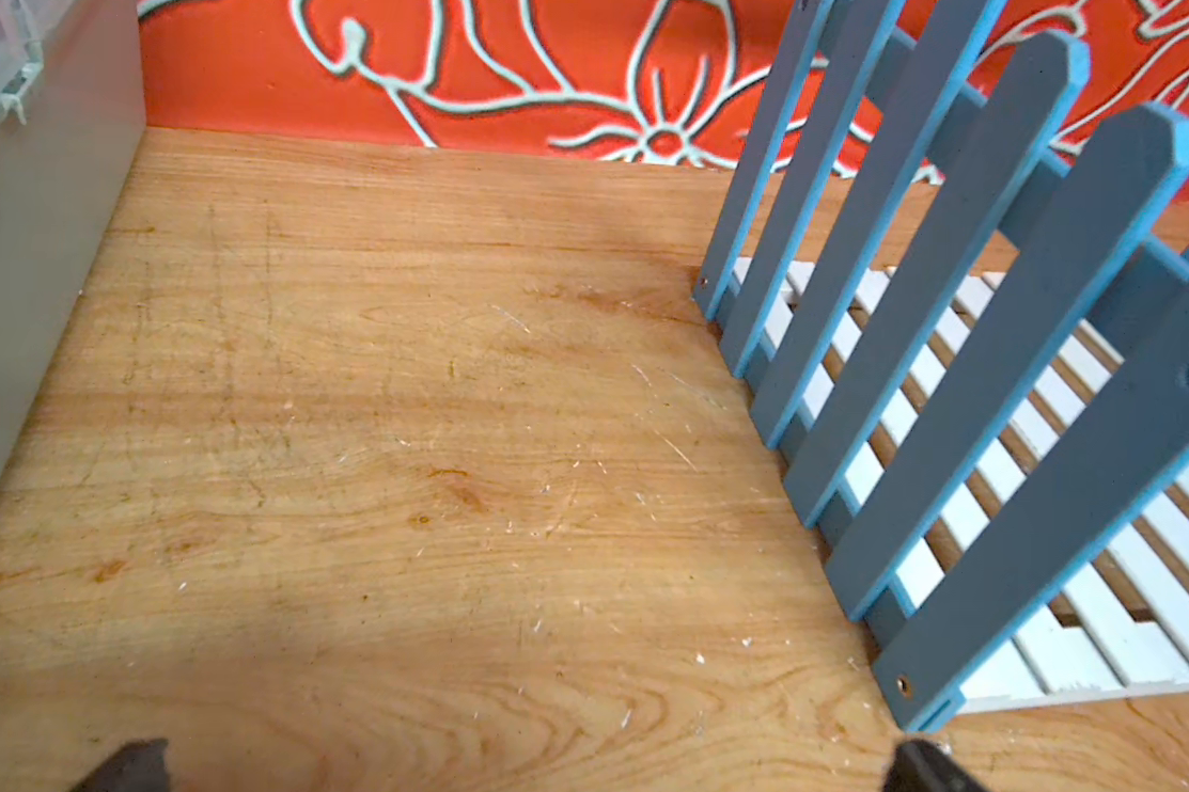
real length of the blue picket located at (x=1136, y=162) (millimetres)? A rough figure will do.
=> 159 millimetres.
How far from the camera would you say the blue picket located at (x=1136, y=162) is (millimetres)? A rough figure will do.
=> 147 millimetres.
